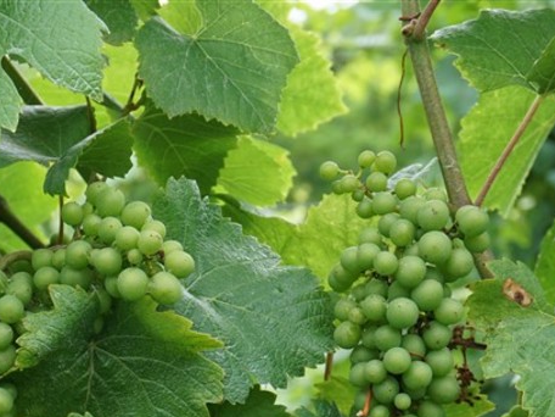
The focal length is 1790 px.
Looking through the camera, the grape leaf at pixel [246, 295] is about 72.5 centimeters away.
